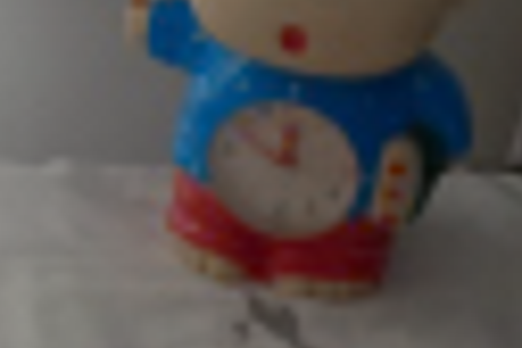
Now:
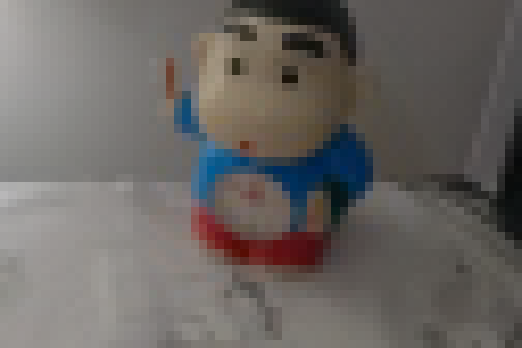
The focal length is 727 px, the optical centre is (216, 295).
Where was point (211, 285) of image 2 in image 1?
[211, 315]
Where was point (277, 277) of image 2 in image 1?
[319, 301]
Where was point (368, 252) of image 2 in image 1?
[449, 262]
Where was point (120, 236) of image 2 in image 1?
[49, 239]
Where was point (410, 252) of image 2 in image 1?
[508, 261]
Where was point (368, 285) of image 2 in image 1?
[464, 311]
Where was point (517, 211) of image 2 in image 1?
out of view
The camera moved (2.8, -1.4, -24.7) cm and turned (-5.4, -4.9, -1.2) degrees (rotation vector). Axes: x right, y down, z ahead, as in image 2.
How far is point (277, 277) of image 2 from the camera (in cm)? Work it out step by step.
Same point in image 1: (319, 301)
Lens distortion: small
With the camera's turn undone = (319, 301) rotated by (5.4, 4.9, 1.2) degrees = (384, 235)
Disparity in x = 384 - 277 = 107 px
Pixels from centre = 384 - 216 = 168 px
Depth = (focal length * move right - pixels from centre * move ahead) / disparity = (727 * 2.8 - 168 * (-24.7)) / 107 = (2035.6 - (-4149.6)) / 107 = 6185.2 / 107 = 57.8 cm
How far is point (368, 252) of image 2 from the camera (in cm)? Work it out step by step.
Same point in image 1: (449, 262)
Lens distortion: too large to triangulate
Depth ~ 61.1 cm
